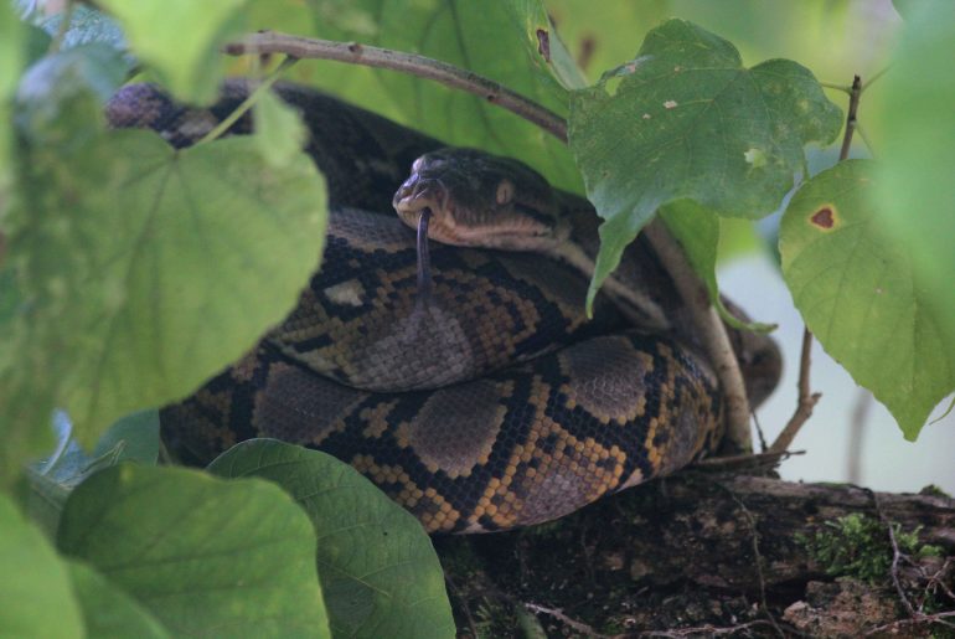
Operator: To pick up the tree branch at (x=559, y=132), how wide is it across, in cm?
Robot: 1.1 cm
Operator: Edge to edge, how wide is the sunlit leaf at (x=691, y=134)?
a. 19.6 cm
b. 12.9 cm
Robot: b. 12.9 cm
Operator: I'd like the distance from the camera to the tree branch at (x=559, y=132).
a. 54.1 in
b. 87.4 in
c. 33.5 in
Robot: c. 33.5 in
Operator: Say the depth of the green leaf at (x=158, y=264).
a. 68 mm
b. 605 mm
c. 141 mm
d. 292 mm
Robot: b. 605 mm
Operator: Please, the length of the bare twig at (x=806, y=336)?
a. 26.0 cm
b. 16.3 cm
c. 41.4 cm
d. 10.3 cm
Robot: a. 26.0 cm
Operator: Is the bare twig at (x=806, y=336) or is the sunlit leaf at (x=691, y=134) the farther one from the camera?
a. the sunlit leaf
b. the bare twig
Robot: b. the bare twig
